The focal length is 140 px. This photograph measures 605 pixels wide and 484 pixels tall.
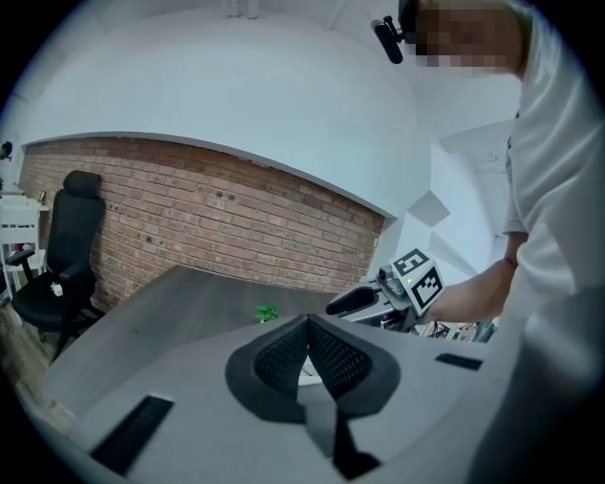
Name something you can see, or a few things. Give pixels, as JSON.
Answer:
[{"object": "black office chair", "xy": [64, 251]}]

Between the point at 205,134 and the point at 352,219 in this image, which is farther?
the point at 352,219

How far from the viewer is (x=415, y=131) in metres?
0.819

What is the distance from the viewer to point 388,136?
0.806 m

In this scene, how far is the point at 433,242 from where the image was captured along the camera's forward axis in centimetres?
114.0

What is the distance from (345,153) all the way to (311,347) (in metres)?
0.905

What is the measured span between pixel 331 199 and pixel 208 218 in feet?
2.430

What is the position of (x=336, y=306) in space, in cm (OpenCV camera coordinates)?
(6.3, 11.9, 24.7)

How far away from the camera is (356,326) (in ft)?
0.298

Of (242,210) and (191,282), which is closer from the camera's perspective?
(191,282)

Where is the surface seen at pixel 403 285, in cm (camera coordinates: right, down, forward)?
(14.3, 6.2, 17.4)

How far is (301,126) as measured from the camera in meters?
0.648

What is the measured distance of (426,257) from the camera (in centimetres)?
17.7

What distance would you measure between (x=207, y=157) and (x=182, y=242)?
1.655 feet

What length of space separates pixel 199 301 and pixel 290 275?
0.533m

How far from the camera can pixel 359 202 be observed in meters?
0.881

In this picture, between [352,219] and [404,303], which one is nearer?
[404,303]

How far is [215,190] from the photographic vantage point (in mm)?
707
